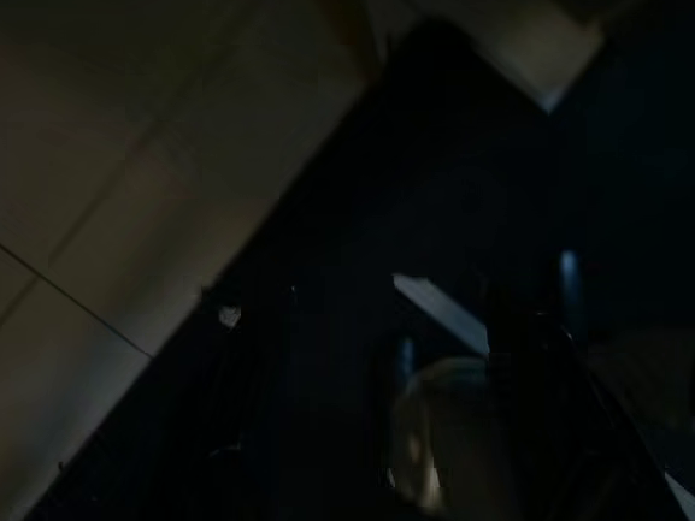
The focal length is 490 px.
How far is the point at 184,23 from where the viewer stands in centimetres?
80.9

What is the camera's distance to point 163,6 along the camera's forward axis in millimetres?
818

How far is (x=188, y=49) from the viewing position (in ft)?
2.625

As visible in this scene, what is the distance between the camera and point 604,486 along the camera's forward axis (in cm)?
6.8

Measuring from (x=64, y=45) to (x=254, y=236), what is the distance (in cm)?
49.1

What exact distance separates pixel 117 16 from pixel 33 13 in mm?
145

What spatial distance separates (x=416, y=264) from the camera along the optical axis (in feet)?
2.209

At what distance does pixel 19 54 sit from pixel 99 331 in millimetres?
505

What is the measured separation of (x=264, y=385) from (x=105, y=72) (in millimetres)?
889

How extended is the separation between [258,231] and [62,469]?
0.425 meters

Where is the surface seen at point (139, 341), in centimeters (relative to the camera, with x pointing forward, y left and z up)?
(69.4, 29.1, -11.2)

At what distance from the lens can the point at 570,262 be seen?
669 mm

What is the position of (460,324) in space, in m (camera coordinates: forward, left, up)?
(0.667, -0.154, -0.087)

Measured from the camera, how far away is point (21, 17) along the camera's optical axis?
83.5 centimetres

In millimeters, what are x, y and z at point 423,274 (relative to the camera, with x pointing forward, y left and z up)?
(672, -104, -19)

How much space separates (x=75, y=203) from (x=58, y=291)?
0.130 meters

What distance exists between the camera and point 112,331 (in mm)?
694

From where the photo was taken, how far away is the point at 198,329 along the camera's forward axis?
2.275 feet
